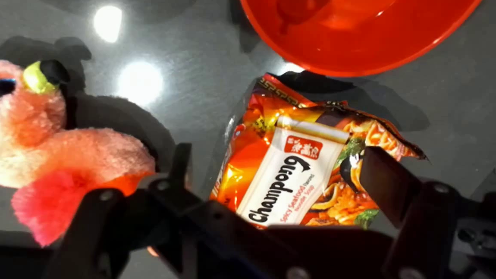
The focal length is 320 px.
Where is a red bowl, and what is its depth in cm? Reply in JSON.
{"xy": [349, 20], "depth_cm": 21.7}
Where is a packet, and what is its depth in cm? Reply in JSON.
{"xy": [287, 182], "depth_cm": 24.2}
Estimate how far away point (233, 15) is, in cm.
23.0
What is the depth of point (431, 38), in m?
0.184
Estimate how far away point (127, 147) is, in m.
0.242
